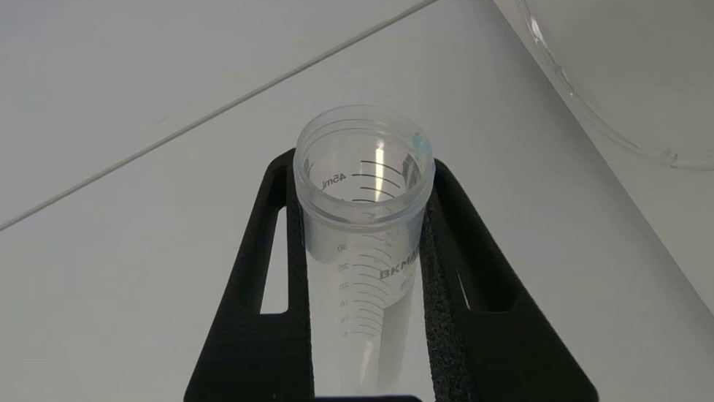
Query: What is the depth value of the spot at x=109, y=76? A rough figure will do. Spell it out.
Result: four hundred twenty-three millimetres
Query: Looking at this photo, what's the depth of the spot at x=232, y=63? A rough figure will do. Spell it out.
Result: four hundred eleven millimetres
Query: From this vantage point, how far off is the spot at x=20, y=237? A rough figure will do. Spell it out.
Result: four hundred five millimetres
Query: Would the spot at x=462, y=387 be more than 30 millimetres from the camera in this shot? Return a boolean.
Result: true
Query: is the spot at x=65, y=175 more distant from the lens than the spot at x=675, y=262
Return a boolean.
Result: true
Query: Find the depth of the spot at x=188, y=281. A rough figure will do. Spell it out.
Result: three hundred eighty-one millimetres
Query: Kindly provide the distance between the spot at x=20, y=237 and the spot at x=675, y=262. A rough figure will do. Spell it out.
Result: five hundred twenty-seven millimetres
